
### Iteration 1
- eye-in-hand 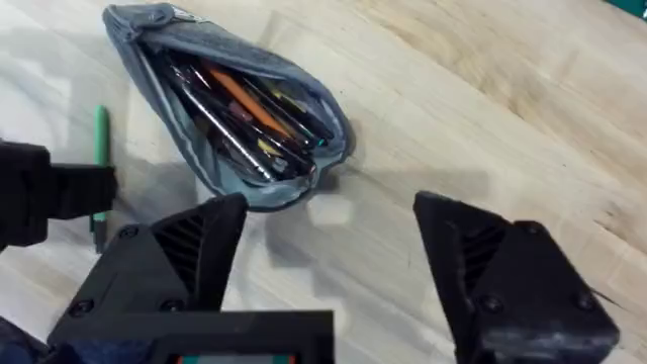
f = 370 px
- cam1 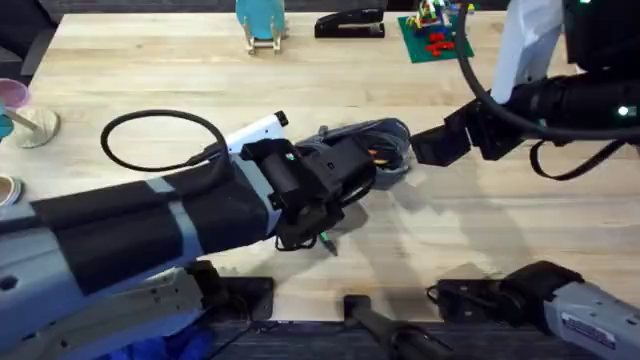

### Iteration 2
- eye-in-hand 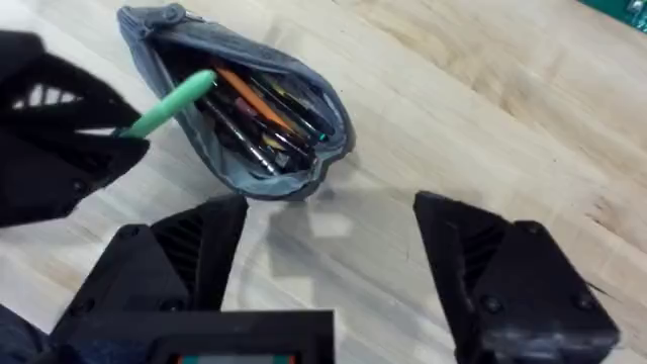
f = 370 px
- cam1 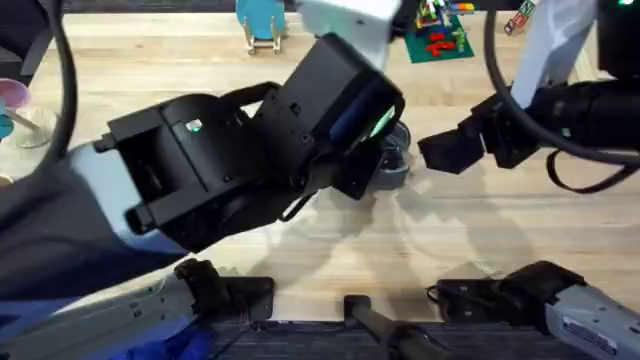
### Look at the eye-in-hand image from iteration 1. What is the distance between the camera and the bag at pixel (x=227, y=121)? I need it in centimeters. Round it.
34cm

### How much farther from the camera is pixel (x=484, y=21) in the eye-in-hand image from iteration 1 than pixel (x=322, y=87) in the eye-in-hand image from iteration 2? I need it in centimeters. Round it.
7cm

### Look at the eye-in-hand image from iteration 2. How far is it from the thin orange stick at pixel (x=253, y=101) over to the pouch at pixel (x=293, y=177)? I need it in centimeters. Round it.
8cm

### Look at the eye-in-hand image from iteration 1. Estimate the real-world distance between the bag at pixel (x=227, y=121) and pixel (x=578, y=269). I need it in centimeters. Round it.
37cm

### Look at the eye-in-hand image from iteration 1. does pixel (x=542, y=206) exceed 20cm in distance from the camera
Yes

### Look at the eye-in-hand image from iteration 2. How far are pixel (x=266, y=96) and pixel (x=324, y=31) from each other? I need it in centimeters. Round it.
10cm

